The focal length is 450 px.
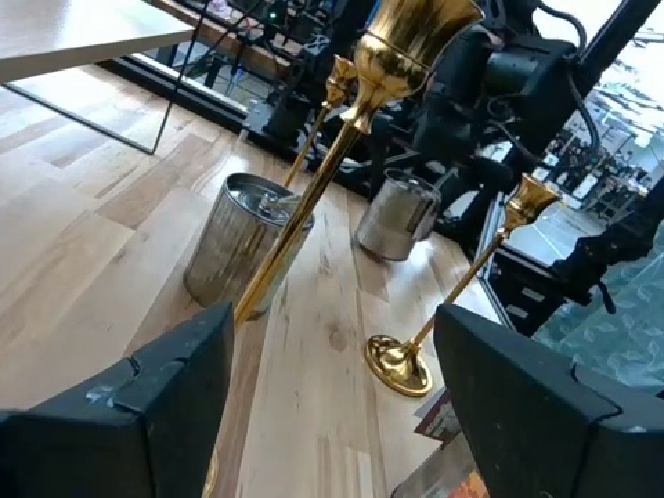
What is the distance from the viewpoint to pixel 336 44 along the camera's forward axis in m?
0.660

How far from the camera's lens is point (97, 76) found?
2.064ft

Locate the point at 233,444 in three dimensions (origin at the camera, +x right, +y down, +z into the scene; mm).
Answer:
(-59, 116, 261)

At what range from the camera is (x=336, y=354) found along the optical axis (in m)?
0.384

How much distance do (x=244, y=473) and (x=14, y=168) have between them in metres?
0.321

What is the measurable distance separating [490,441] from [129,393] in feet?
0.211

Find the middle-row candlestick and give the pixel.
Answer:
(321,180)

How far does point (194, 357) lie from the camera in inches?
2.95

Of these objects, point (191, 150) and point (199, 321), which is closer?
point (199, 321)

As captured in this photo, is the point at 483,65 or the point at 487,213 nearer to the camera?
the point at 483,65

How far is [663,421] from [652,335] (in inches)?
100.70

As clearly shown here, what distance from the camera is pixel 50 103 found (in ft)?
1.611

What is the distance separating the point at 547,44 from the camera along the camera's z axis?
46.3cm

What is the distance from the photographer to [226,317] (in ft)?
0.310

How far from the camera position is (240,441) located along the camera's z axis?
0.869ft

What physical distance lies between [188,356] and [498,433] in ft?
0.186

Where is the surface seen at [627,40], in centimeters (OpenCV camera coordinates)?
(40.6, -28.7, 64.8)

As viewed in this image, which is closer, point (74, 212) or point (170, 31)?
point (74, 212)
